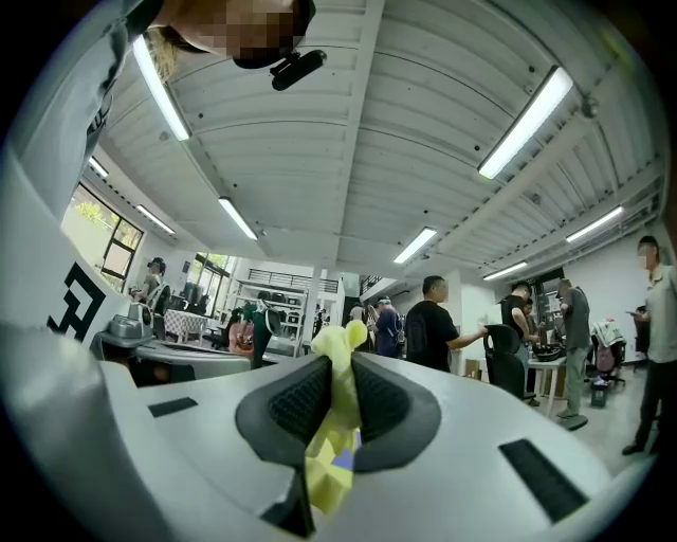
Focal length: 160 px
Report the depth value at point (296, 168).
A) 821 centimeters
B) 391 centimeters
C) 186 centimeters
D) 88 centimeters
C)
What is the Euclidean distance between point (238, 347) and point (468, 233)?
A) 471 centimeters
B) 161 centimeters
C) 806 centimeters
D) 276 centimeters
A)
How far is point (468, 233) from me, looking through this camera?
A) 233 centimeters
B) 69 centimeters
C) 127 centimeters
A)
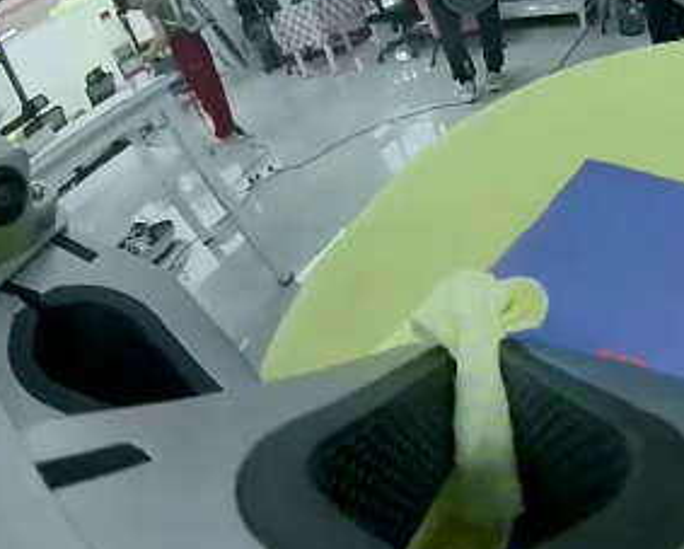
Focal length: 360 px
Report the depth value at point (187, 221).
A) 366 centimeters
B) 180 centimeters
B)
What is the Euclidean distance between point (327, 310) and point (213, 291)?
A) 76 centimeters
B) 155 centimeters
B)
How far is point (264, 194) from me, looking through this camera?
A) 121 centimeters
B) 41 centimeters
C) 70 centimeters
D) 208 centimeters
D)
